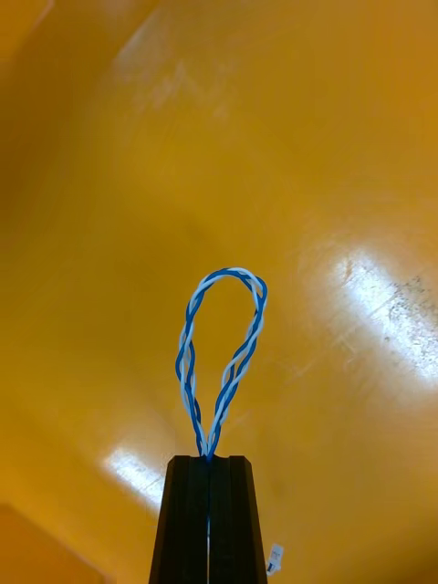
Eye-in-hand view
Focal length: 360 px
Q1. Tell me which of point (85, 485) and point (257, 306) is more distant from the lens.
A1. point (85, 485)

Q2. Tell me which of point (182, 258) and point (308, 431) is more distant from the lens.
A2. point (308, 431)

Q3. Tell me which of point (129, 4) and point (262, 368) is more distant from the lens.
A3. point (262, 368)

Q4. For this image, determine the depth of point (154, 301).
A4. 14.3 centimetres

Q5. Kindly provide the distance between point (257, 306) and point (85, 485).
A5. 11.9 centimetres

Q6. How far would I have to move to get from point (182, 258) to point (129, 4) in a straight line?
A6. 8.4 centimetres

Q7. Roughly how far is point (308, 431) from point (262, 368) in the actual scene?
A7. 3.8 centimetres

